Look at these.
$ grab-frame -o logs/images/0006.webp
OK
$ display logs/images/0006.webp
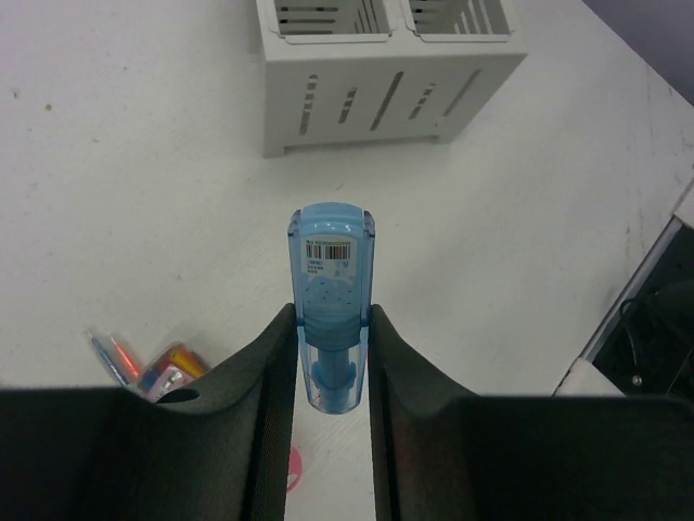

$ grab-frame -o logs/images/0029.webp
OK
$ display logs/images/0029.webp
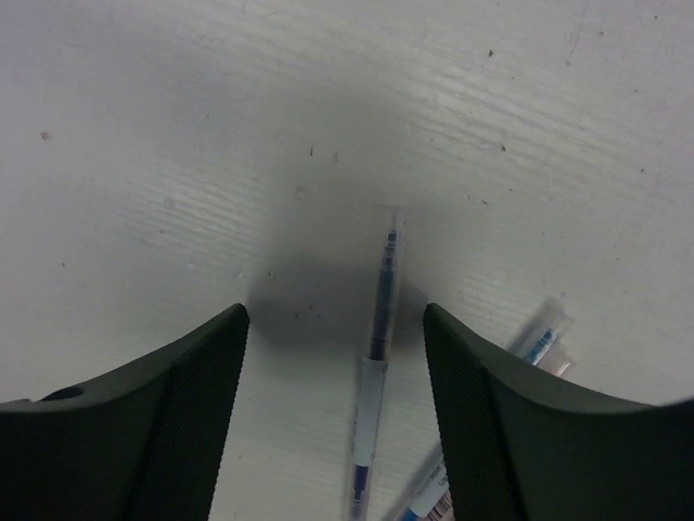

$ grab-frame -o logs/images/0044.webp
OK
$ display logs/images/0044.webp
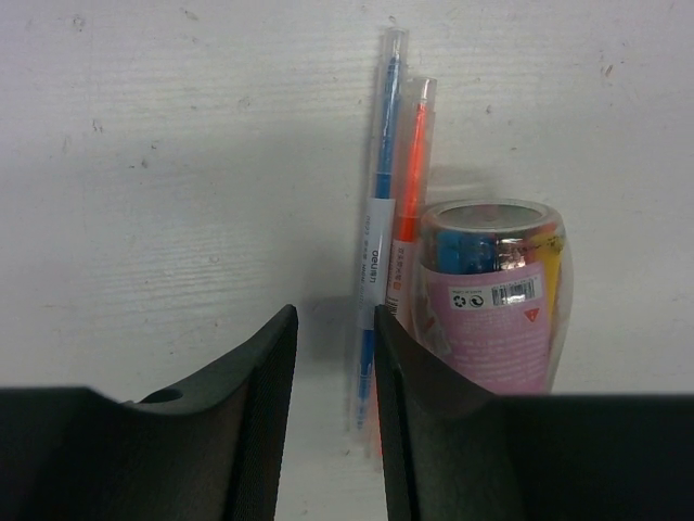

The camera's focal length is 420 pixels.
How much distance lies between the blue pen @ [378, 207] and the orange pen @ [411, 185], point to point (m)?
0.014 metres

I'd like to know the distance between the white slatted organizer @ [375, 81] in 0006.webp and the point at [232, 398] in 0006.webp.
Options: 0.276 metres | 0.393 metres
0.276 metres

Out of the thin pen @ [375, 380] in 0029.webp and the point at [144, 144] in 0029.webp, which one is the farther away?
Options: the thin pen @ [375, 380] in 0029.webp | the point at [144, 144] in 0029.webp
the thin pen @ [375, 380] in 0029.webp

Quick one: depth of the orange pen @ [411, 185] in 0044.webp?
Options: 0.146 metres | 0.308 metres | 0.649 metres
0.146 metres

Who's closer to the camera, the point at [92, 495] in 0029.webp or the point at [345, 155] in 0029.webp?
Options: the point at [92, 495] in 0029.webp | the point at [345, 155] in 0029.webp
the point at [92, 495] in 0029.webp

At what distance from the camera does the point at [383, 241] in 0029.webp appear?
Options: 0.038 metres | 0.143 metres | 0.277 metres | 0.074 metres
0.143 metres

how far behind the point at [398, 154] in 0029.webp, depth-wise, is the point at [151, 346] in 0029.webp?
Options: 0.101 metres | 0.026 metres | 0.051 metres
0.026 metres

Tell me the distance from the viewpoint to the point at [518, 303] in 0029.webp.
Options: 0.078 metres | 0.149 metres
0.149 metres

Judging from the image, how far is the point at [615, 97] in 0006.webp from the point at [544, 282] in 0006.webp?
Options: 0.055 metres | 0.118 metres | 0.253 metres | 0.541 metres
0.253 metres

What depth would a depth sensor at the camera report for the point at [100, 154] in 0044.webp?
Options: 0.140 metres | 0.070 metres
0.140 metres

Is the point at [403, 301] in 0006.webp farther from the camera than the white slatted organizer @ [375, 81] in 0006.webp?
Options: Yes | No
Yes

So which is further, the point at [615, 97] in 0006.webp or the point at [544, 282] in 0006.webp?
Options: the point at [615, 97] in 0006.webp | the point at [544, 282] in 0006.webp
the point at [615, 97] in 0006.webp

